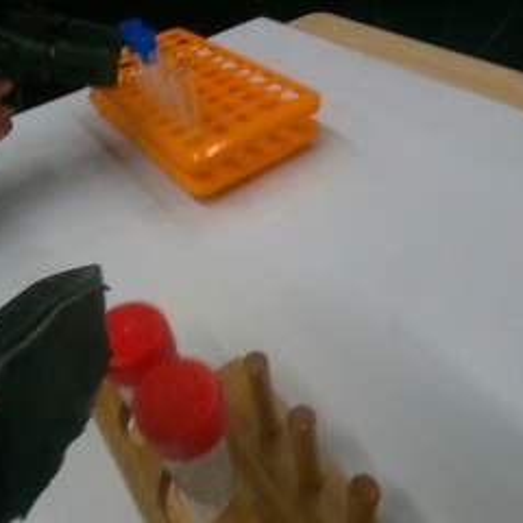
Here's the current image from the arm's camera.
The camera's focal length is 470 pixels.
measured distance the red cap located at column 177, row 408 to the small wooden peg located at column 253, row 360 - 77 mm
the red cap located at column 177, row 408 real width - 20 mm
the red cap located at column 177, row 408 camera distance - 102 mm
